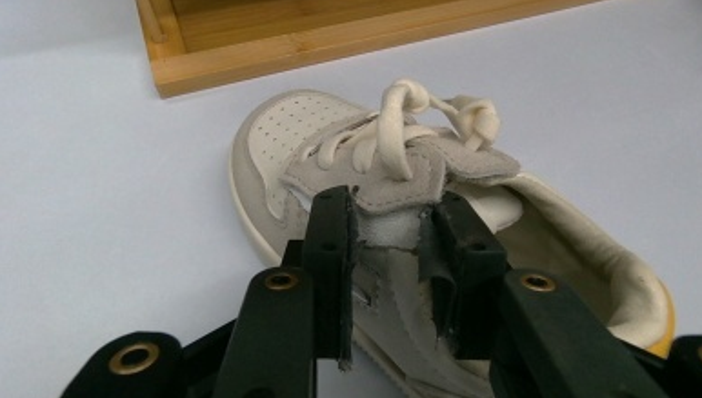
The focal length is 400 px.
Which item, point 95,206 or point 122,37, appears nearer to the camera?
point 95,206

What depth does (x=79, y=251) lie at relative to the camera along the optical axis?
16.0 cm

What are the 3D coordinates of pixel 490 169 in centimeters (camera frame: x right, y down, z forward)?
(3.5, -0.7, 10.0)

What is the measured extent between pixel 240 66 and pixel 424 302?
17.6 centimetres

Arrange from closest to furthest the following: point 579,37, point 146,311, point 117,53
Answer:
point 146,311
point 117,53
point 579,37

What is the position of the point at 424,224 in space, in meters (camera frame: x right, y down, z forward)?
(0.018, 0.006, 0.095)

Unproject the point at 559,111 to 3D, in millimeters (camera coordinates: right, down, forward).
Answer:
(118, -49, 222)

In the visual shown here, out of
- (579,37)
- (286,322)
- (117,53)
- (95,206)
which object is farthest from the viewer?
(579,37)

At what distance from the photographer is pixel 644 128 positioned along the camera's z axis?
8.60 inches

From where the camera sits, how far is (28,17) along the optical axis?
0.796ft

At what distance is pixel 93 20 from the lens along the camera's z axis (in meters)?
0.24

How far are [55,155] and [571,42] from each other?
30.8cm

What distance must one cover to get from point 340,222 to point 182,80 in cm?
16.3

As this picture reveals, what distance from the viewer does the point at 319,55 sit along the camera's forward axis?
0.755 ft

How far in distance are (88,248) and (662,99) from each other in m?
0.31

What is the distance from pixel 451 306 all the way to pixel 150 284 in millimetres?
124

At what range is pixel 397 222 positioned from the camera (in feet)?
0.32

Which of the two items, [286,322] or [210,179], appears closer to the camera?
[286,322]

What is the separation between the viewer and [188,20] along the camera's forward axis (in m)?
0.24

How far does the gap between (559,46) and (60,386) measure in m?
0.31

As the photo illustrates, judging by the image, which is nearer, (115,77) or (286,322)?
(286,322)

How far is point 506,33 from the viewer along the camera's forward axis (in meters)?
0.26

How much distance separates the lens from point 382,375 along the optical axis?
0.460 feet
